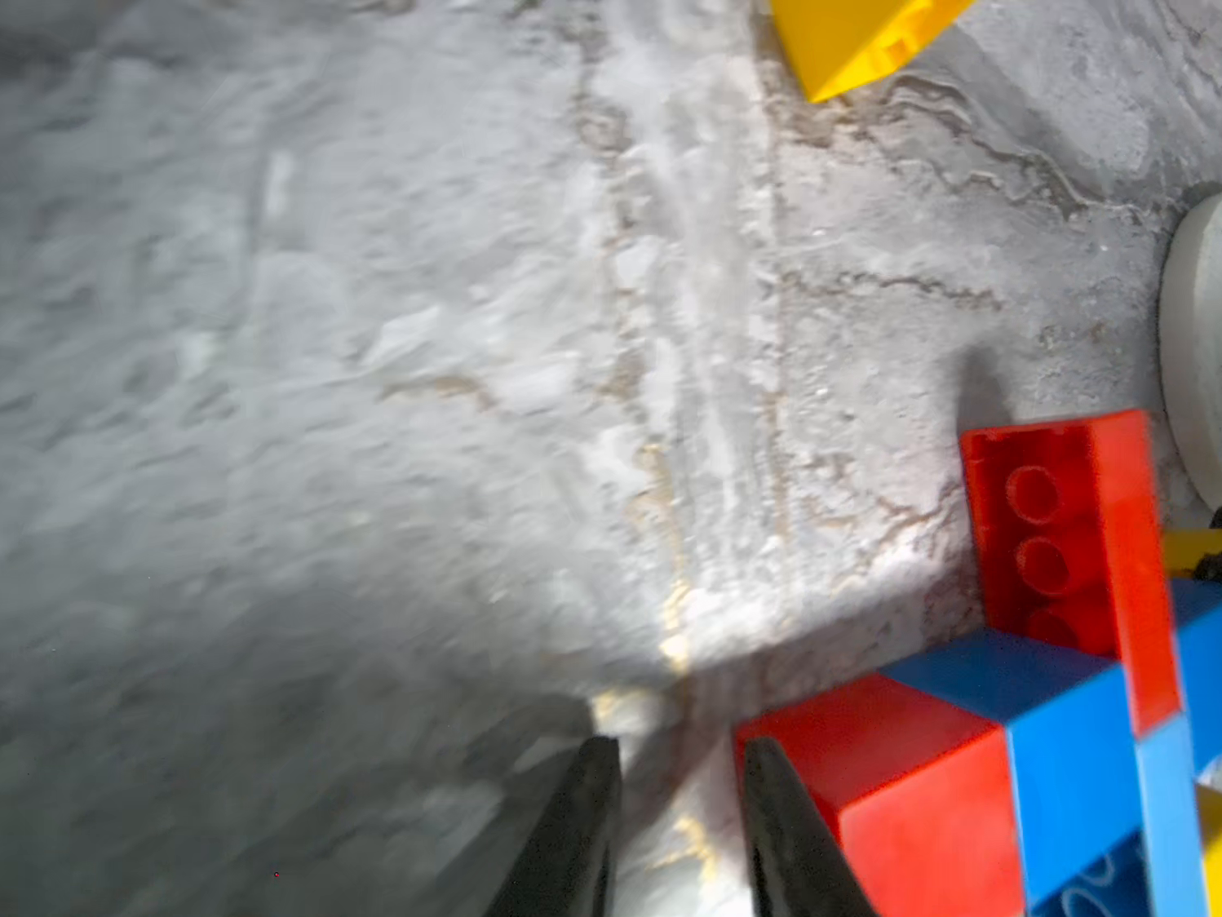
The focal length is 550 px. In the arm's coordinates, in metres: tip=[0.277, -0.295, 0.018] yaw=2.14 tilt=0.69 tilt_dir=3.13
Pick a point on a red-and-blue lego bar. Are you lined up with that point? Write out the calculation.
Red-and-blue lego bar: pixel (998, 769)
Going straight down, the gripper lands at: (664, 752)
Error right in the picture ~ 0.050 m
Error up in the picture ~ 0.001 m
Picture right, in the arm's axes = (cos(yaw), sin(yaw)) = (cos(2.14), sin(2.14)) = (-0.539, 0.842)
Picture up, in the arm's axes = (-sin(yaw), cos(yaw)) = (-0.842, -0.539)
Move = error right * picture right + error up * picture up = 0.050 * (-0.539, 0.842) + 0.001 * (-0.842, -0.539) = (-0.028, 0.042) m
Target = tip + move = (0.277, -0.295) + (-0.028, 0.042) = (0.249, -0.253) m
Length of the move = sqrt((-0.028)**2 + 0.042**2) = 0.050 m
Lined up (within 0.02 m)? 0.050 >= 0.02, so no
